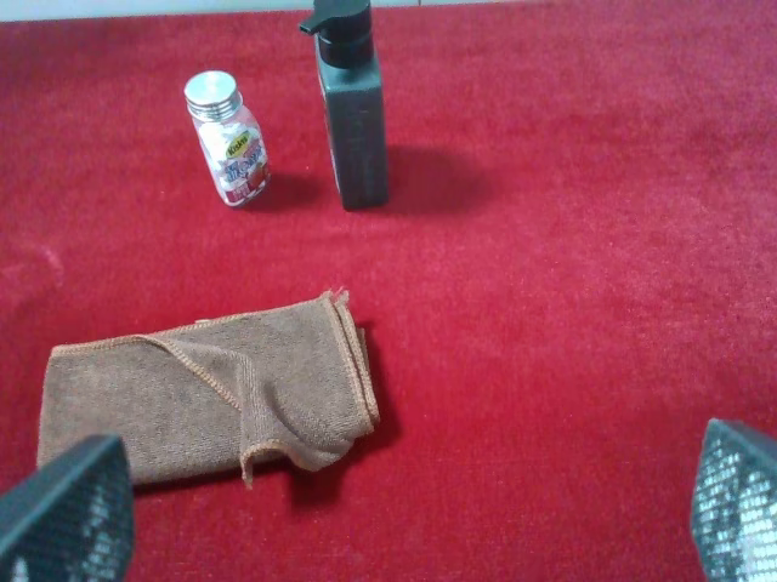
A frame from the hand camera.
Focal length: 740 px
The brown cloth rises 5 centimeters from the table.
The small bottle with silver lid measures 4 centimeters across.
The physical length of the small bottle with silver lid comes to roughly 9 centimeters.
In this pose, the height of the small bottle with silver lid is 8 centimeters.
